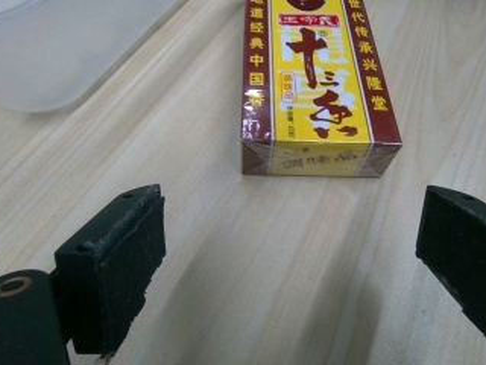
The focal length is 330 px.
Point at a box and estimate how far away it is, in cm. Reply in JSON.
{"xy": [319, 125], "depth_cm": 12.2}
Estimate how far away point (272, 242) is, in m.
0.125
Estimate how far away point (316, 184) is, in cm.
13.8
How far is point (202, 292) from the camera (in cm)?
11.4
